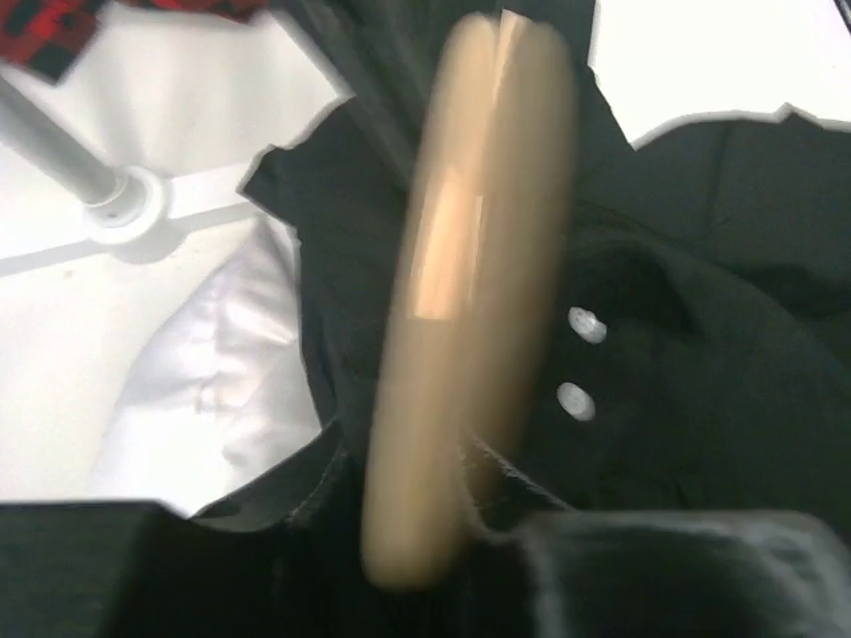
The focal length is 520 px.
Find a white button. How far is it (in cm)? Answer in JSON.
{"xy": [575, 399], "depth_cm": 20.9}
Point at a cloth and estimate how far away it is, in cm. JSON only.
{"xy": [45, 36], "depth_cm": 37.3}
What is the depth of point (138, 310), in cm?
32.3
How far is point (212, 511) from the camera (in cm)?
7.2
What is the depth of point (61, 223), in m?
0.325
